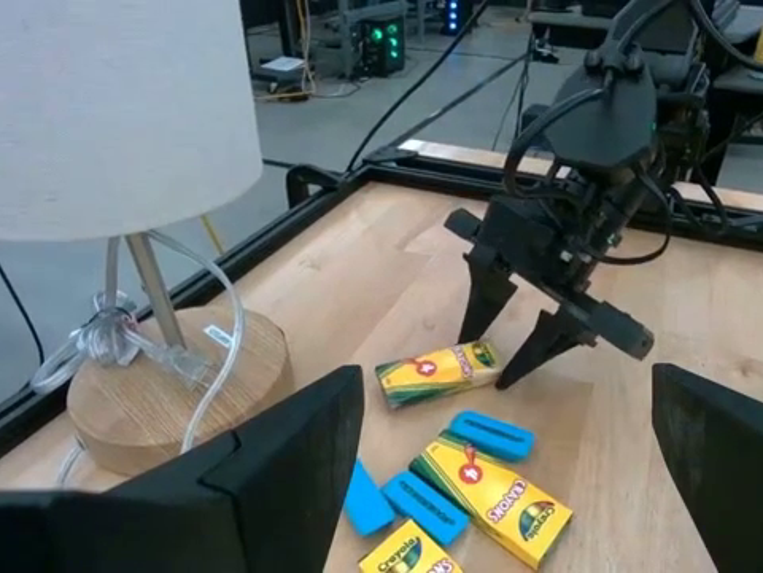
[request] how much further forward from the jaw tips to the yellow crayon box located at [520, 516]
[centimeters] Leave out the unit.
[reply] 13.7
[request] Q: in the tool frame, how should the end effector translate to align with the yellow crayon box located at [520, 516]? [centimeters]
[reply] 2.7 to the right; 16.7 down
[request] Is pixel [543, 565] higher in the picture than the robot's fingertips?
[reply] no
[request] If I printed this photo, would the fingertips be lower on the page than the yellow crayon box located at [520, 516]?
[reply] no
